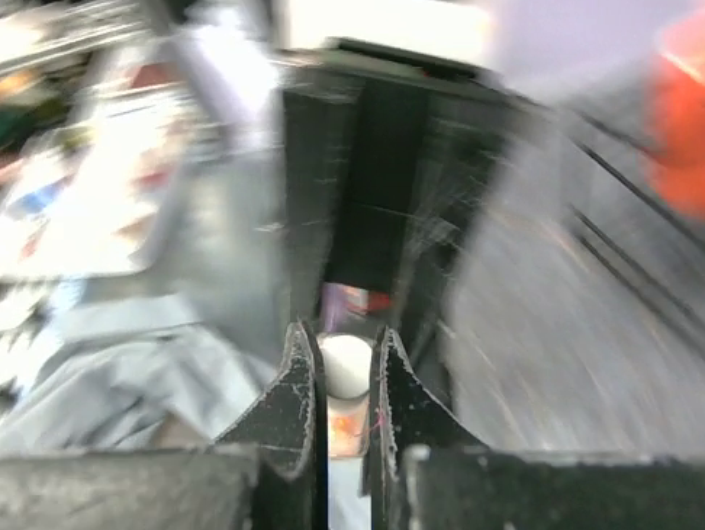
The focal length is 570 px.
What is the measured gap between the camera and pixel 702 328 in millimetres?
485

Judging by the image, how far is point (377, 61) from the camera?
0.521 ft

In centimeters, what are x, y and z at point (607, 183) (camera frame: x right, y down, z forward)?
(27.3, -8.7, 60.0)

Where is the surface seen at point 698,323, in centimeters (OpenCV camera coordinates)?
(30.3, 5.1, 48.8)

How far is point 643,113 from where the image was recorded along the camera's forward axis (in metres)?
0.643

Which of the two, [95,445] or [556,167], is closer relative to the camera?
[95,445]

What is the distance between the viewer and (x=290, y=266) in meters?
0.173

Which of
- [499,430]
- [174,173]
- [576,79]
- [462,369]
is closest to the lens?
[499,430]

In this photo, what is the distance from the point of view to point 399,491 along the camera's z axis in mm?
45

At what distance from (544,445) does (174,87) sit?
0.783 m

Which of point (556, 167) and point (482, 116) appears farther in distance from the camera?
point (556, 167)

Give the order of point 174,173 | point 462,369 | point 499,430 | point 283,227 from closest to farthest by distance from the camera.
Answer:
point 283,227 < point 499,430 < point 462,369 < point 174,173

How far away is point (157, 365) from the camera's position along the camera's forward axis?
55.6 cm

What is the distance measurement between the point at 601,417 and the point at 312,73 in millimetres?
426

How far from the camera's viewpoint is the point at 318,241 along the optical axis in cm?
17.0

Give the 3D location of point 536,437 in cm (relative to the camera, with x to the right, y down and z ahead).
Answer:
(15.6, 14.7, 47.7)

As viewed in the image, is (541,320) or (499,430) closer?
(499,430)

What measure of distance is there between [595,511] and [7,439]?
24.15 inches

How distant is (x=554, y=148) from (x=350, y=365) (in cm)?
59.3

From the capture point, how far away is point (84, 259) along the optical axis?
0.728 meters

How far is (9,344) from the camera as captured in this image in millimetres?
726

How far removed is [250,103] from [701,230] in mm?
589

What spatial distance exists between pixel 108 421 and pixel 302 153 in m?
0.497
